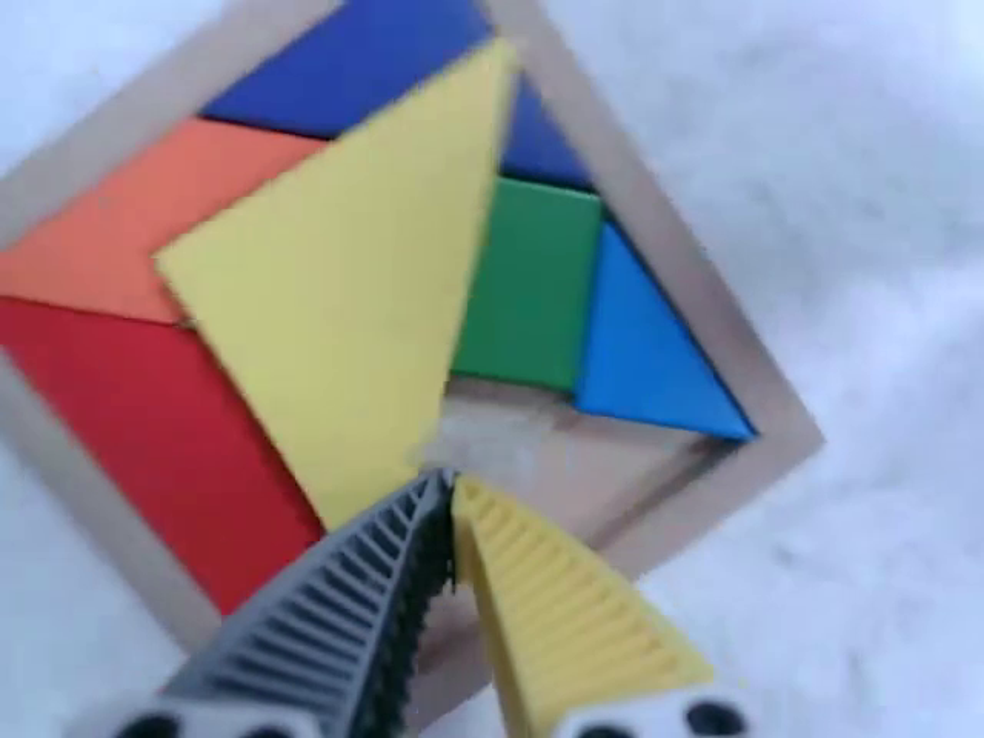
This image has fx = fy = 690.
From the viewpoint of someone standing in front of the camera but facing away from the lens, on which side, left or right, does the red triangle near (139, 388) sit relative to the yellow triangle near (323, 288)?
Answer: Left
If the arm must approach the yellow triangle near (323, 288) from the side without crossing over the green square in the image, should it come from the left or right?
Answer: Left
If the gripper were lined up over the red triangle near (139, 388) but meant to reach the green square, which way should it shift in the image, left or right?
Answer: Right
